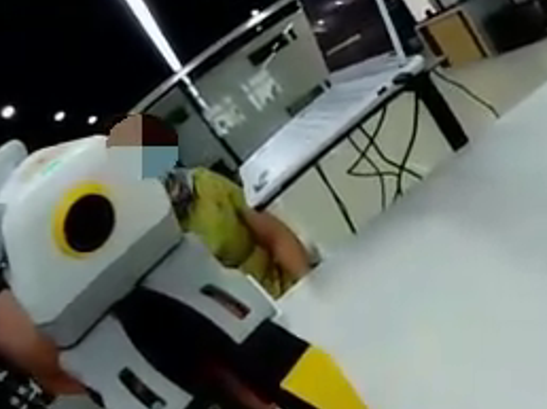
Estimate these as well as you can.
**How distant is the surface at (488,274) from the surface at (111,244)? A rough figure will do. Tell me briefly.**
The 3D distance between the surface at (111,244) and the surface at (488,274) comes to 0.29 m.

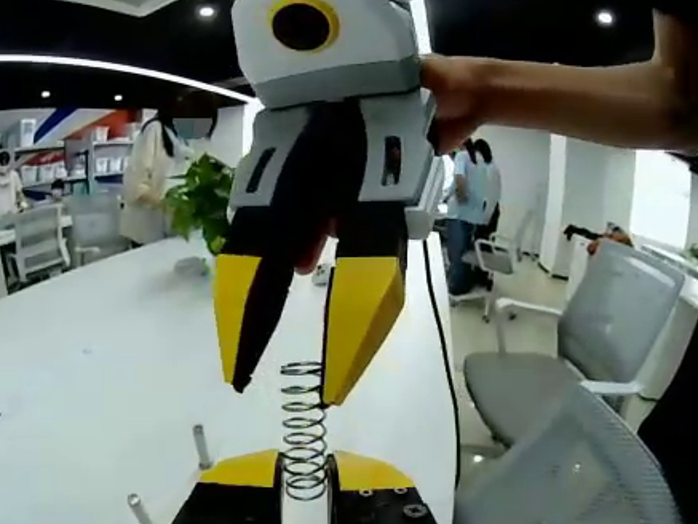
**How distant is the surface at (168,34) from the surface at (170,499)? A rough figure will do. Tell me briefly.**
The 3D distance between the surface at (170,499) and the surface at (168,34) comes to 4.98 m.

